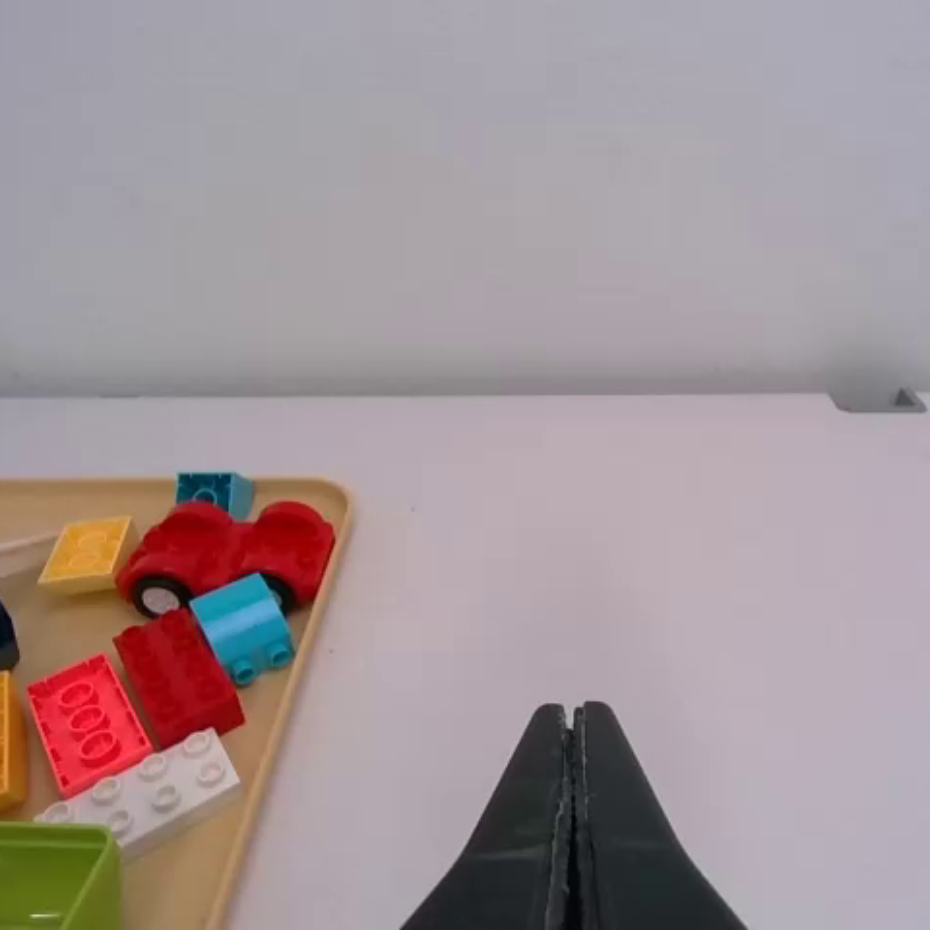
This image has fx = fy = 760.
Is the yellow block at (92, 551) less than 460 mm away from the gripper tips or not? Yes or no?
yes
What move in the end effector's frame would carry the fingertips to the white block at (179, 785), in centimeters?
In the gripper's own frame, the offset from the fingertips to the white block at (179, 785) is 14.4 cm left, 15.5 cm down and 12.9 cm forward.
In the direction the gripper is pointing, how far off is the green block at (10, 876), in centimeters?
Around 8.0 cm to go.
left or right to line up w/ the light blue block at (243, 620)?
Left, I think.
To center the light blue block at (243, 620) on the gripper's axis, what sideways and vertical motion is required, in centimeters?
Shift 13.9 cm left and 12.9 cm down.
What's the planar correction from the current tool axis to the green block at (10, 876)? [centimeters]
In the tool frame, pointing the fingers straight at the green block at (10, 876) calls for a shift of 16.8 cm left and 13.7 cm down.
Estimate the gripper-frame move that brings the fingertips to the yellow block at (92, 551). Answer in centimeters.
Move the gripper 23.5 cm left, 12.7 cm down and 24.8 cm forward.
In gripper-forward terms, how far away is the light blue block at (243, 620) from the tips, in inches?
7.7 in from the fingertips.
